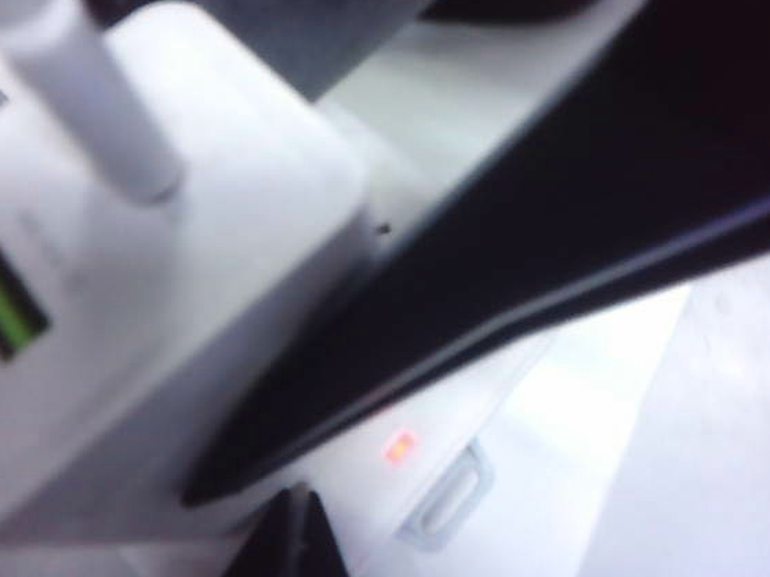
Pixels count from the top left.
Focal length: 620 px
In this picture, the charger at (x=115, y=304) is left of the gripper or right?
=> left
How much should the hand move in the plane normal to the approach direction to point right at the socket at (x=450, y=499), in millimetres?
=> 28 millimetres to the right, 32 millimetres down
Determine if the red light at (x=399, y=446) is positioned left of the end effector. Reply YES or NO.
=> NO
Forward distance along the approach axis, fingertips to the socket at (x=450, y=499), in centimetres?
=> 2.7 centimetres
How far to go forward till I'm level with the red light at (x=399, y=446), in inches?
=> 1.1 inches
